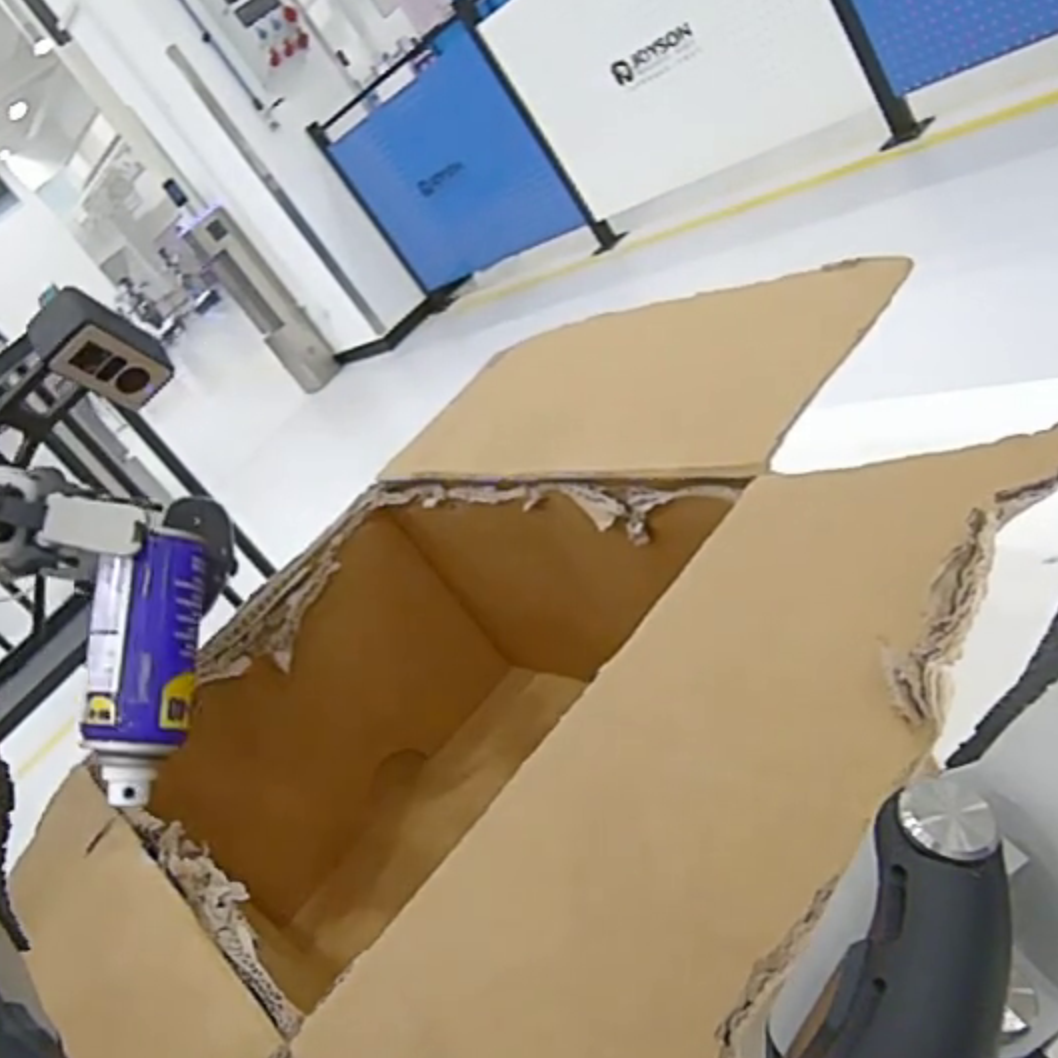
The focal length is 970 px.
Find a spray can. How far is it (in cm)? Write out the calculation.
Position in the image: (149, 601)
Opposite edges: (110, 799), (169, 526)
Size in the image = √((169 - 110)² + (799 - 526)²) = 279 px
Physical size ≈ 12.1 cm
Depth = focal length · physical size / size in the image = 970 · 12.1 / 279 = 42.1 cm
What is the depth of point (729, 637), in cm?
26.8
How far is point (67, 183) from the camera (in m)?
5.703
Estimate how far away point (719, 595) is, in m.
0.286
